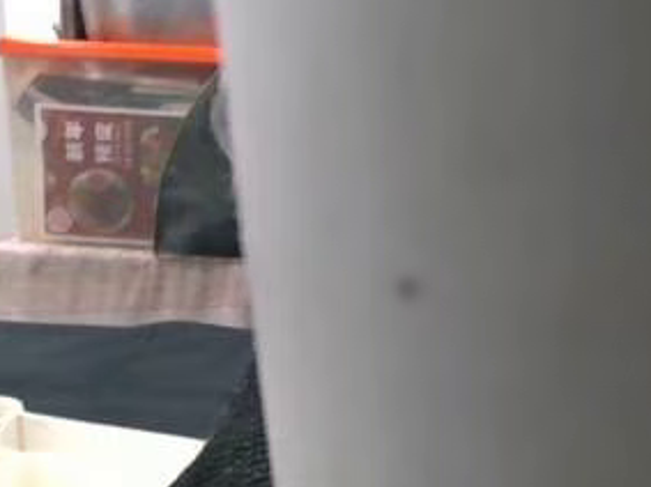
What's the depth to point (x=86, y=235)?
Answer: Point (x=86, y=235) sits about 46.3 in away.
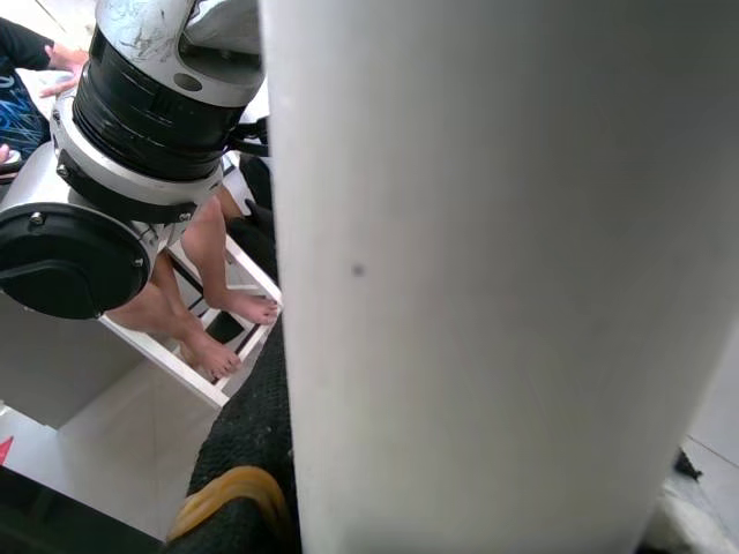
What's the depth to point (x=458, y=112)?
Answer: Point (x=458, y=112) sits about 1.7 in away.
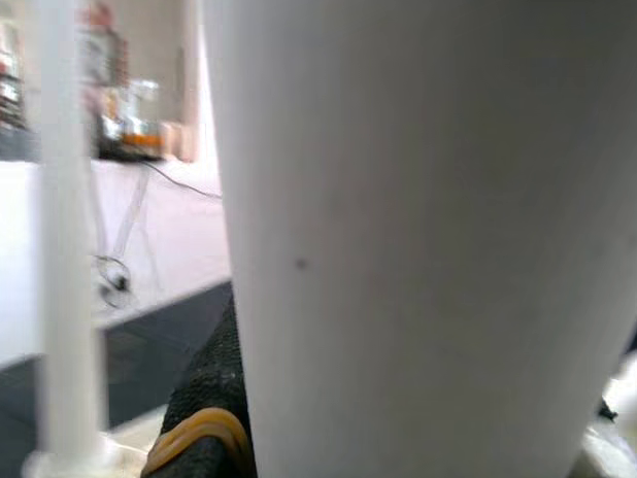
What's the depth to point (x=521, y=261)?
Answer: Point (x=521, y=261) sits about 1.9 in away.
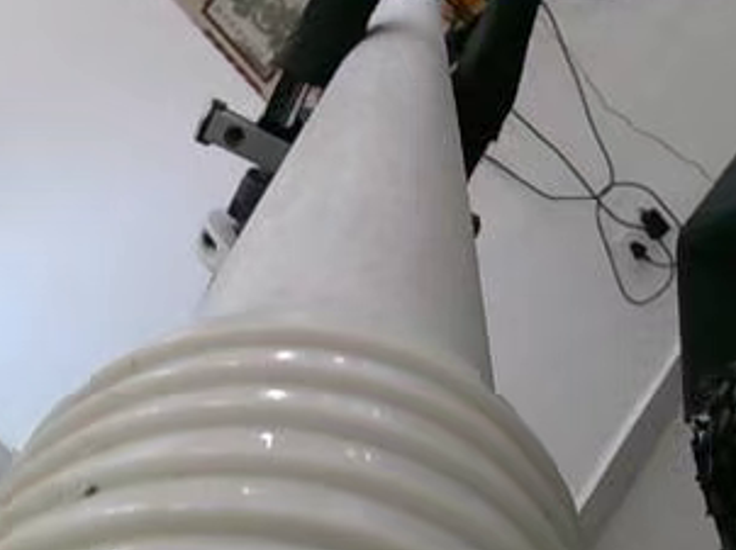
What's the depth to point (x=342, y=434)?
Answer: Point (x=342, y=434) sits about 3.0 in away.
